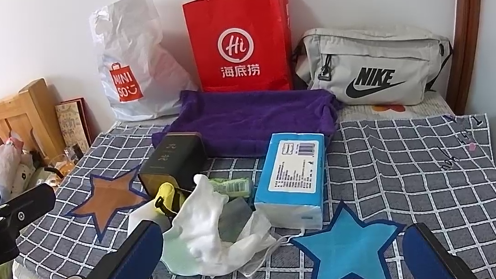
**Question:** how wide the blue tissue pack at (289, 195) is?
A. 9.2cm
B. 4.3cm
**Answer:** A

**Question:** Distance between the blue star at (347, 251) and the blue tissue pack at (289, 195) please
A. 10.9cm
B. 33.6cm
C. 19.2cm
D. 59.0cm
**Answer:** A

